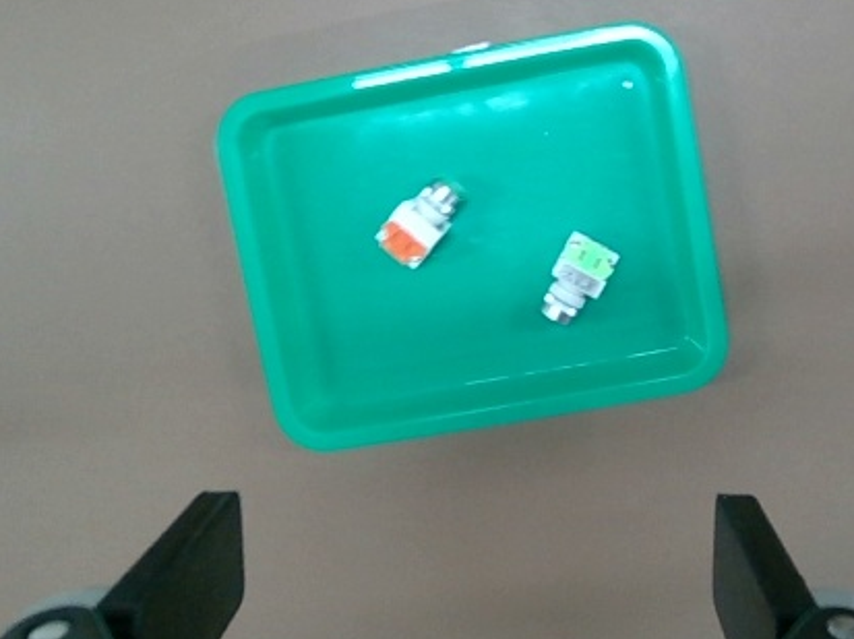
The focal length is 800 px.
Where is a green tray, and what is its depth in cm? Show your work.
Pixel: (559, 133)
Endpoints: (247, 277), (706, 199)
Size in pixels = sqrt((706 - 247)^2 + (277 - 199)^2) = 466 px
True size: about 32.9 cm
Distance = focal length * true size / size in pixels = 800 * 32.9 / 466 = 56.5 cm
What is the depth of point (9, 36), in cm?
59.1
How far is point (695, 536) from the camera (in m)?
0.609
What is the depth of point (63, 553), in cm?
62.6
